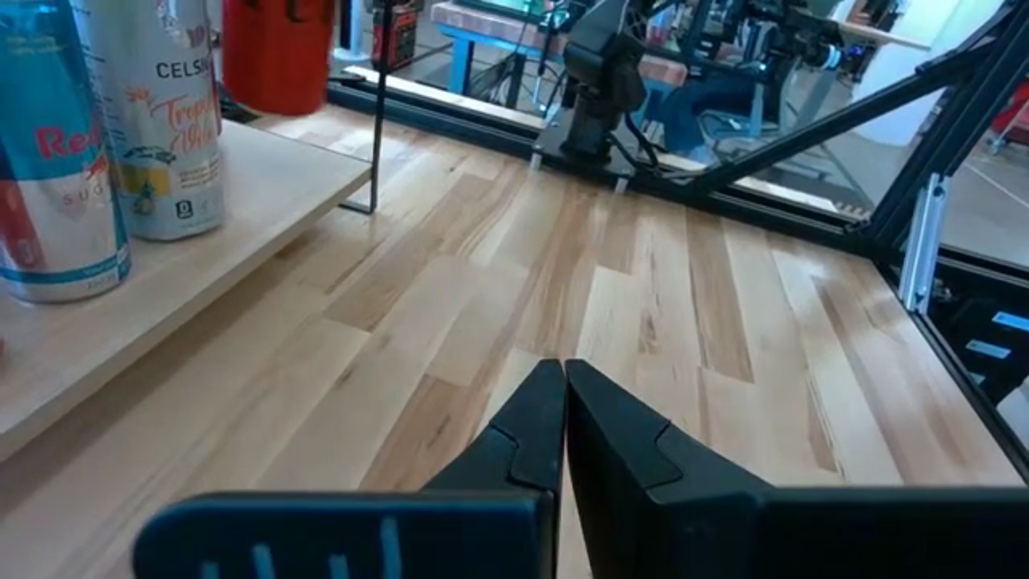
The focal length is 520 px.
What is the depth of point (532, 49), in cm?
160.8
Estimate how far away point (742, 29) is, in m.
1.95
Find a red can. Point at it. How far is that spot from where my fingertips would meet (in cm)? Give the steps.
Where the fingertips would meet: at (566, 385), depth ≈ 11.0 cm
Red can: at (277, 34), depth ≈ 30.4 cm
Forward = object depth - fingertip depth = 30.4 - 11.0 = 19.4 cm
Right of the fingertips ≈ -15.1 cm
Down from the fingertips ≈ -17.2 cm
Total distance = sqrt(forward^2 + right^2 + down^2) = sqrt(19.4^2 + (-15.1)^2 + (-17.2)^2) = 30.0 cm
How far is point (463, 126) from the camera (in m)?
0.65
